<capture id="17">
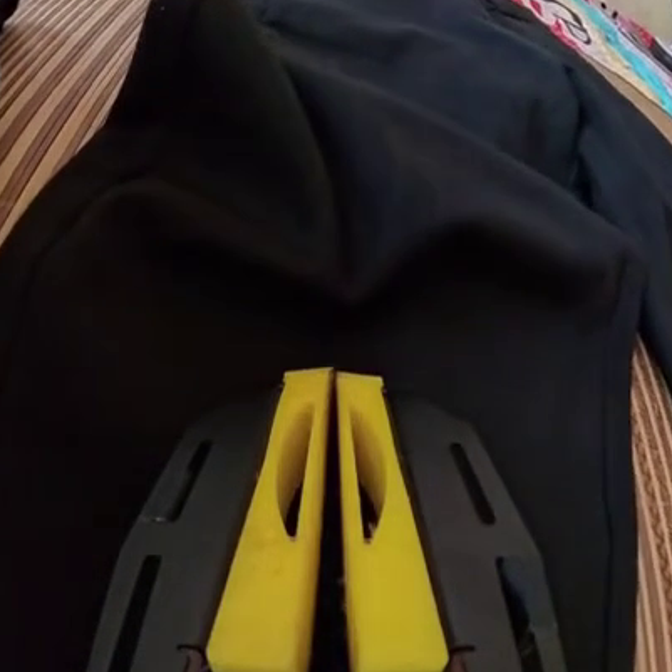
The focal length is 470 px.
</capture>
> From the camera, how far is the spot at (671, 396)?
The spot at (671, 396) sits about 28.1 cm away.
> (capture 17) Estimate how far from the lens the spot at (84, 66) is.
26.5 cm from the camera.
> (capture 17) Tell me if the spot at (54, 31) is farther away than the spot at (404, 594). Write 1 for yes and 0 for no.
1
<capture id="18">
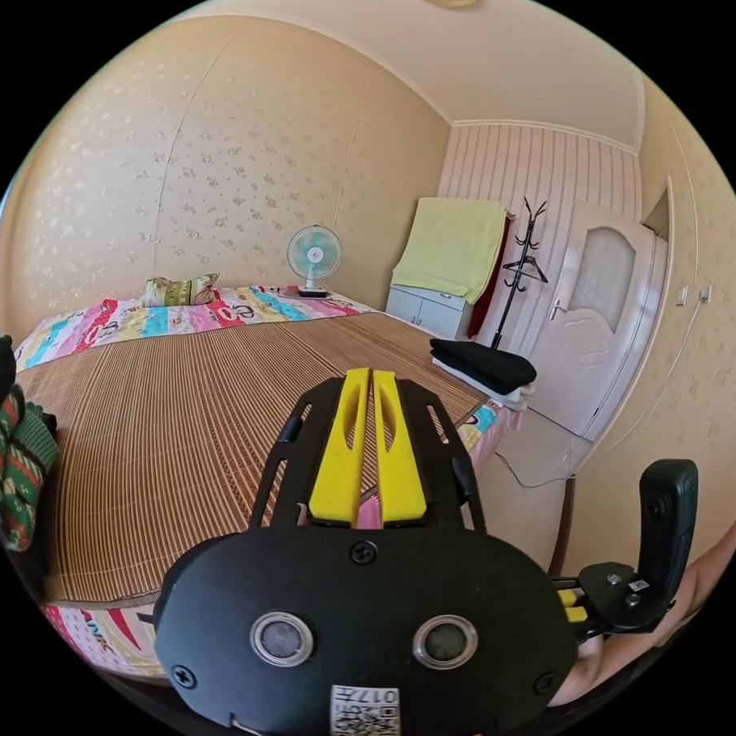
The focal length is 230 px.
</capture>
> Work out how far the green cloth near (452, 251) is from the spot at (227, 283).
It's about 239.9 cm.
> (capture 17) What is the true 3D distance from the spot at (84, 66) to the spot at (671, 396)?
Straight line: 45.9 cm.
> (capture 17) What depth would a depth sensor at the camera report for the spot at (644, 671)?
Maybe 17.7 cm.
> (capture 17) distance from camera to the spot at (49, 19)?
Maybe 28.7 cm.
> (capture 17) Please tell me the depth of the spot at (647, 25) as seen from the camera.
Maybe 144.5 cm.
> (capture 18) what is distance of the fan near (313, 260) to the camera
Roughly 177.2 cm from the viewpoint.
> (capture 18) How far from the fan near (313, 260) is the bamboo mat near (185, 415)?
I get 166.4 cm.
